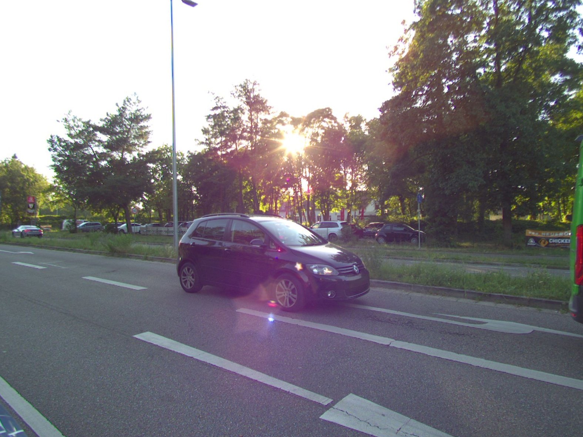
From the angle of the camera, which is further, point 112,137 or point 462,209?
point 112,137

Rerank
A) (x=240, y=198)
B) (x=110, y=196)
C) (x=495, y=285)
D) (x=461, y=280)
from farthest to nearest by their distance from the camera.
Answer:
(x=240, y=198)
(x=110, y=196)
(x=461, y=280)
(x=495, y=285)

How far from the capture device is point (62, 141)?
117 feet

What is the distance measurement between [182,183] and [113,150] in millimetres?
19989

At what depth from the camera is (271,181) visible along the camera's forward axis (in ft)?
144

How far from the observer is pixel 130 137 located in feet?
123

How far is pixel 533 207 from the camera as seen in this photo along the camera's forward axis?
69.4 ft

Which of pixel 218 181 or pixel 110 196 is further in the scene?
pixel 218 181

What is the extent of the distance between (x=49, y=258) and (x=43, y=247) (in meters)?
6.34

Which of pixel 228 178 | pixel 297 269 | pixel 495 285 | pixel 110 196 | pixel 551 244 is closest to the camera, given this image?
pixel 297 269

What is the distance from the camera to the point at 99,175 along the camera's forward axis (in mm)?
37184

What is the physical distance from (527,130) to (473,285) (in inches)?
577

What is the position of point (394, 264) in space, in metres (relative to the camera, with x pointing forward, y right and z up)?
(9.23, 2.54, -1.10)

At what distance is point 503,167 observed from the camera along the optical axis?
2003cm

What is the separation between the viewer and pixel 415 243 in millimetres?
26412

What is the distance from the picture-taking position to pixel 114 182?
35162mm

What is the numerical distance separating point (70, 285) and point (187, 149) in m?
48.8

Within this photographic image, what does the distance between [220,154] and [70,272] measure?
4314cm

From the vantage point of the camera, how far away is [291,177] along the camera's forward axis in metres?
47.3

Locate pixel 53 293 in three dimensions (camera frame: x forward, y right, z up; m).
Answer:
(7.61, -5.02, -1.53)

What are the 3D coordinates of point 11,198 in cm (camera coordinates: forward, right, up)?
(6487, -5056, 347)

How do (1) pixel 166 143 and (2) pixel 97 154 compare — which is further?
(1) pixel 166 143

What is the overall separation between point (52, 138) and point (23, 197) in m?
40.3
